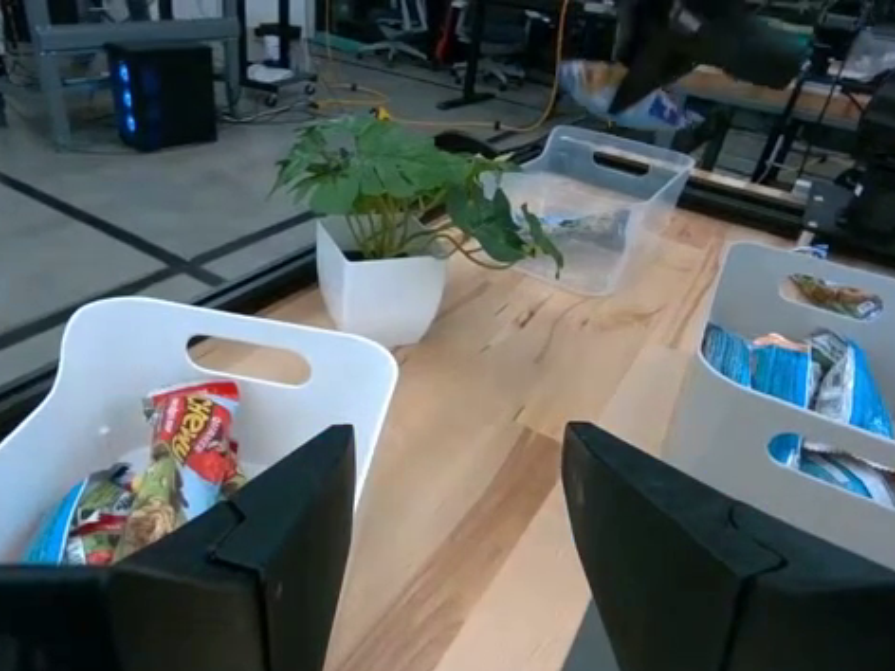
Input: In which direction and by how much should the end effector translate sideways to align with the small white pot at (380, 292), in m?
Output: left: 0.028
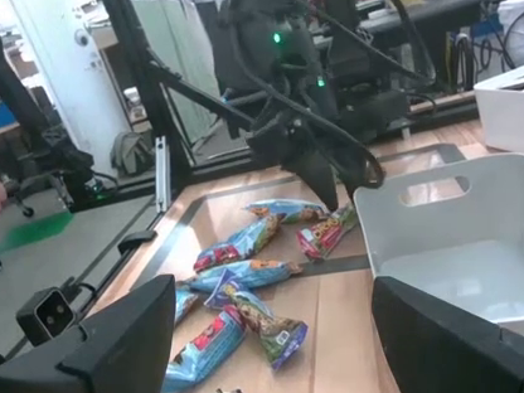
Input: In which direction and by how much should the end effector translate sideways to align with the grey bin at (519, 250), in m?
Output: right: 0.231
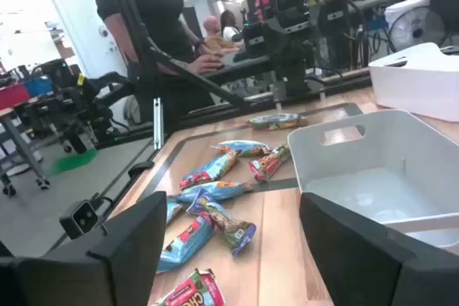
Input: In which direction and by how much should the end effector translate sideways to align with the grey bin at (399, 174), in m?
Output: right: 0.231
